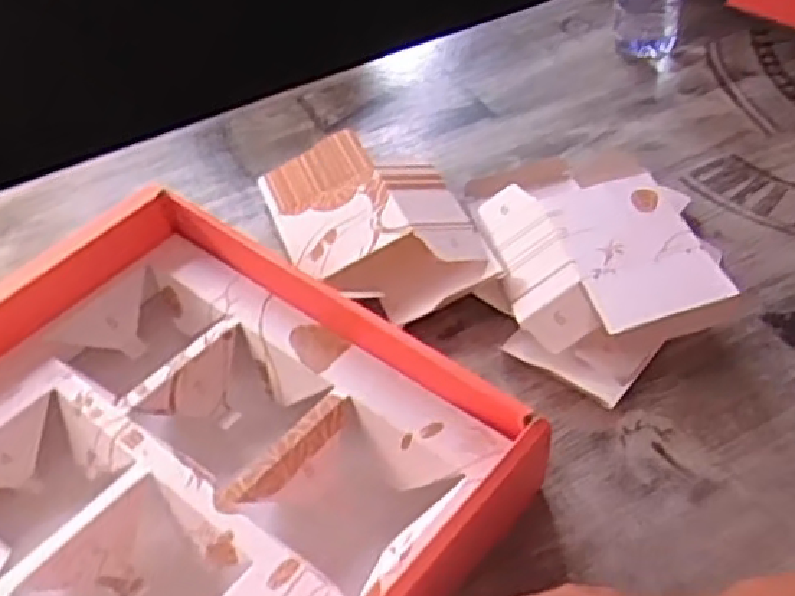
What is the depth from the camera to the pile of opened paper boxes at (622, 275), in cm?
60.2
